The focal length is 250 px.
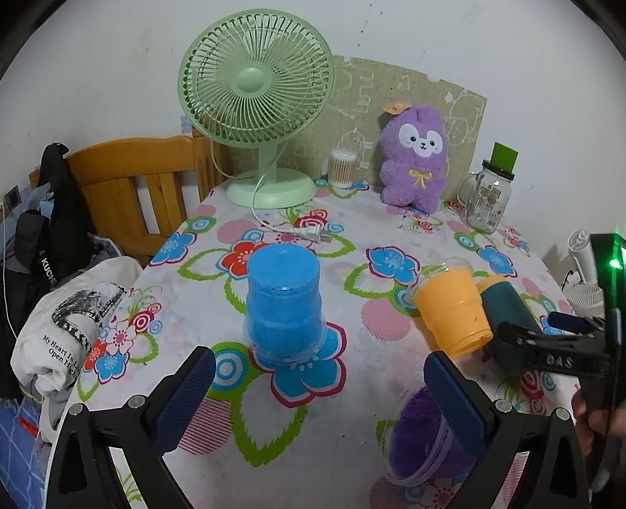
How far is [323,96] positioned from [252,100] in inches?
3.90

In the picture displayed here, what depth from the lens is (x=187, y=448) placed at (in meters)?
0.13

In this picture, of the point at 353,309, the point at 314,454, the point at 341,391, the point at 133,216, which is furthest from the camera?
the point at 133,216

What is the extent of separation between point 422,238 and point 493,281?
17.2 cm

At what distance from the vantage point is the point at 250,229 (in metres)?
0.36

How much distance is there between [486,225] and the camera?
0.42 m

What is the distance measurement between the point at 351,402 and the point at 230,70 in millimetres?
393

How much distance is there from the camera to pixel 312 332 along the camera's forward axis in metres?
0.20

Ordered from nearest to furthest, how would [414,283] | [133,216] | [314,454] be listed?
[314,454]
[414,283]
[133,216]

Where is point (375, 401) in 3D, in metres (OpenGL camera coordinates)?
(0.051, -0.119, -0.174)

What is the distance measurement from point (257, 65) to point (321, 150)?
11.42 inches

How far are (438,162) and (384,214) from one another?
15.8 centimetres

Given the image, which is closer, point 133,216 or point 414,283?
point 414,283

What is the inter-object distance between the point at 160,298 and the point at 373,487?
27.6cm

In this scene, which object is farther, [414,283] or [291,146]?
[291,146]

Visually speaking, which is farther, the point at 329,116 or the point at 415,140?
the point at 329,116

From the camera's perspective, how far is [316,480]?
0.12 metres

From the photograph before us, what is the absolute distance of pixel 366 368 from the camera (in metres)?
0.20

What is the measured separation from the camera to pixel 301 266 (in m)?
0.18

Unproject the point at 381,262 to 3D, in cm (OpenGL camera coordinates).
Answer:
(9.0, -1.0, -32.3)

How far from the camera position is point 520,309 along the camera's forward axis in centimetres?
19.0

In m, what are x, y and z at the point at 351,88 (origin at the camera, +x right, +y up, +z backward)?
(0.077, 0.346, -0.435)

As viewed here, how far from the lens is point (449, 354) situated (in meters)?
0.19
